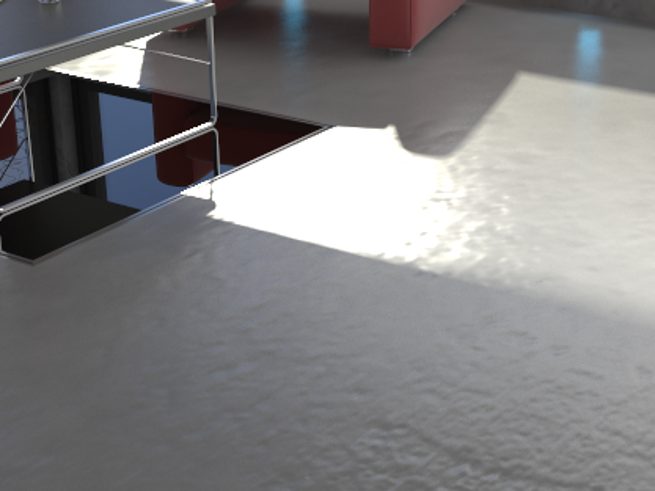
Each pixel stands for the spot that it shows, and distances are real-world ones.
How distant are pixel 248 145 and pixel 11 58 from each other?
3.01ft

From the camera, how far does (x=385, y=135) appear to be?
468 centimetres

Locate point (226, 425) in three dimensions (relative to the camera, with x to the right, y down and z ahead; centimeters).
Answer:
(-21, 38, 292)

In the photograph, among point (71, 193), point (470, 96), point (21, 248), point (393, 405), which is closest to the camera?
point (393, 405)

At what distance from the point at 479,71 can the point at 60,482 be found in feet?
10.2

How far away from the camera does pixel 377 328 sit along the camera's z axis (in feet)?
11.0

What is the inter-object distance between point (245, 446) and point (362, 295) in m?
0.77

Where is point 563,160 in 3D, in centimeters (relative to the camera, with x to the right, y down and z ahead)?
(75, -27, 444)

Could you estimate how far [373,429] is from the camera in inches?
114

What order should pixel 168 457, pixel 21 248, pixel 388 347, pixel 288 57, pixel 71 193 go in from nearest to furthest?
pixel 168 457, pixel 388 347, pixel 21 248, pixel 71 193, pixel 288 57

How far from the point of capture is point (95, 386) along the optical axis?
10.1 ft

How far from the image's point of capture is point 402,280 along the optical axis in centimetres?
360

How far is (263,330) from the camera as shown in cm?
334

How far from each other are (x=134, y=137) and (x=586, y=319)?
1.92 metres

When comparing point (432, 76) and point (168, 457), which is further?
point (432, 76)

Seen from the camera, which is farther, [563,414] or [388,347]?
[388,347]

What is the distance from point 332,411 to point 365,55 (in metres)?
2.89

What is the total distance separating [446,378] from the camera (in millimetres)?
3099

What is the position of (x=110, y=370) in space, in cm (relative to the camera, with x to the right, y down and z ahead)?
(-49, 28, 316)

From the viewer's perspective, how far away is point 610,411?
2951 millimetres

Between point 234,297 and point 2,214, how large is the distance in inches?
36.2

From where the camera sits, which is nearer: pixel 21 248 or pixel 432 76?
pixel 21 248

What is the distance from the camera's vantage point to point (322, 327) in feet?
11.0
